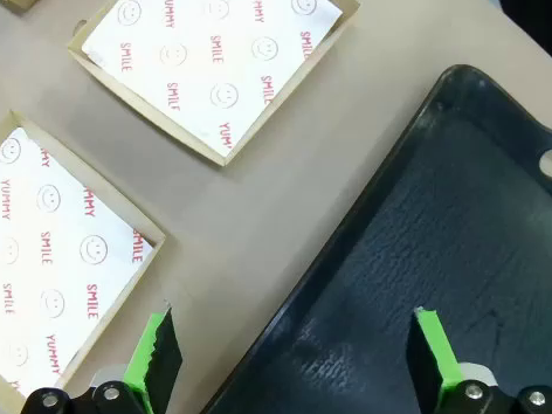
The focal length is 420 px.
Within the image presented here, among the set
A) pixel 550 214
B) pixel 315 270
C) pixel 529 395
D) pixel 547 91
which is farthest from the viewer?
pixel 547 91

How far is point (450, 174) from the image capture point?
27.1 centimetres

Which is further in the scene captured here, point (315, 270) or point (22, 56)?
point (22, 56)

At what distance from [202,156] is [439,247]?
0.16m

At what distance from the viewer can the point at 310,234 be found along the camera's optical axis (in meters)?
0.26

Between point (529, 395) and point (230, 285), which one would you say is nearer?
point (529, 395)

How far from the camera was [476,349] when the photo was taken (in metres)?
0.25

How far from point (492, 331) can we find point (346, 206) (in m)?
0.13

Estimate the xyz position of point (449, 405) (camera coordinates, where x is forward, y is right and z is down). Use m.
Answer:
(0.083, 0.039, 0.045)

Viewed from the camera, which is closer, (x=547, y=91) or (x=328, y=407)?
(x=328, y=407)

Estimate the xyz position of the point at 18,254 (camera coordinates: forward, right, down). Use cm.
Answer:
(23.4, -16.3, 3.0)

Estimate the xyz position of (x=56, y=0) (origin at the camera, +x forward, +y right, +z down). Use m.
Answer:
(0.266, -0.167, -0.156)

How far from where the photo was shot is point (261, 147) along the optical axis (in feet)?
0.87

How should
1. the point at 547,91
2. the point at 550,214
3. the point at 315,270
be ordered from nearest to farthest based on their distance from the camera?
the point at 315,270, the point at 550,214, the point at 547,91

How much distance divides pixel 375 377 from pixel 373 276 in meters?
0.06

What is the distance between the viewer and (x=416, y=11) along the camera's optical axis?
0.978 ft

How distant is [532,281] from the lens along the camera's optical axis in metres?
0.27

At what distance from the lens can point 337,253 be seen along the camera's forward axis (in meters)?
0.24

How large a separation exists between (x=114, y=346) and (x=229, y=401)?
77mm

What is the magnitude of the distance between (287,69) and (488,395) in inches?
9.39

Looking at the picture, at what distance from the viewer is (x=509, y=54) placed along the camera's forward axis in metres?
0.30

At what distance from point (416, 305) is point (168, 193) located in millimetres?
169

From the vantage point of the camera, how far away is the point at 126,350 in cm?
23.5
